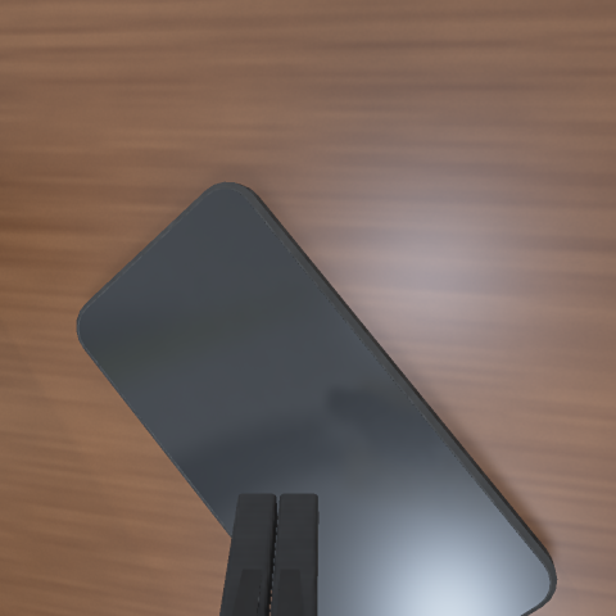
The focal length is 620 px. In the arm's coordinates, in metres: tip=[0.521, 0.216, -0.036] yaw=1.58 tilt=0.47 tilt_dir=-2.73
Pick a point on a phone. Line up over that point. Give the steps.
Phone: at (306, 417)
Where the gripper would land: (322, 439)
Offset right in the image ≈ -0.005 m
Offset up in the image ≈ 0.005 m
Image right, in the arm's axes = (cos(yaw), sin(yaw)) = (cos(1.58), sin(1.58)) = (-0.009, 1.000)
Image up, in the arm's axes = (-sin(yaw), cos(yaw)) = (-1.000, -0.009)
Move = offset right × image right + offset up × image up = -0.005 × (-0.009, 1.000) + 0.005 × (-1.000, -0.009) = (-0.005, -0.005) m
Target = tip + move = (0.521, 0.216) + (-0.005, -0.005) = (0.516, 0.211) m
Length of the move = √((-0.005)² + (-0.005)²) = 0.007 m
Already lined up (within 0.02 m)? 0.007 < 0.02, so yes
